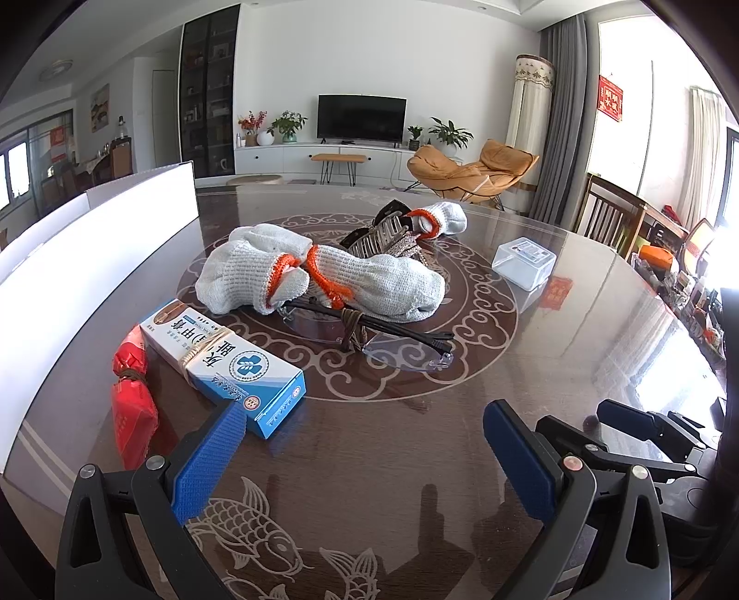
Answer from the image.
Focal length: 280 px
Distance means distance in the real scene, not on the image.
[request] How far are the spot at pixel <332, 145> and the spot at pixel <586, 195> from each other? No need to be exact. Tell me briefly.
[reply] Approximately 90 inches.
[request] Compute the depth of the spot at pixel <332, 145> in camera coordinates. No need to be exact. Tell me briefly.
[reply] 91 inches from the camera.
[request] How much farther from the viewer is the spot at pixel <445, 175> than the spot at pixel <267, 453>? No need to be exact. Tell me briefly.
[reply] The spot at pixel <445, 175> sits 56 inches further back.
